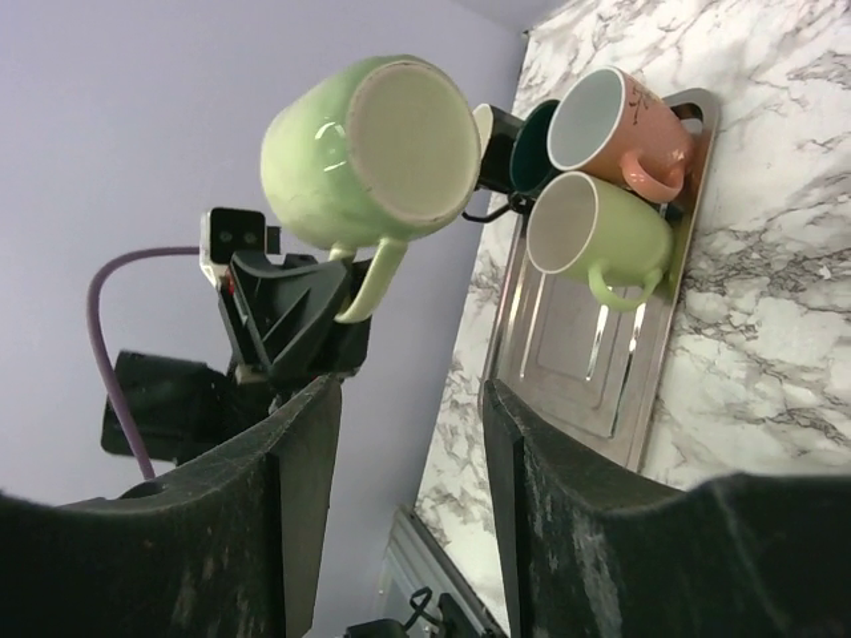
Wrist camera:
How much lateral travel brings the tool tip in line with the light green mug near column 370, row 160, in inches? left: 0.7 in
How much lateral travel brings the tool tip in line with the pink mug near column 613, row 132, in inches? right: 5.5 in
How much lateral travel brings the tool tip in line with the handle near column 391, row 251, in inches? left: 0.4 in
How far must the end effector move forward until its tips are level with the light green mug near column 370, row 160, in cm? 10.5 cm
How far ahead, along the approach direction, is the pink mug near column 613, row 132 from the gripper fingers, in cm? 26.2 cm
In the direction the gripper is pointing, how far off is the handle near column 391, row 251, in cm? 10.0 cm
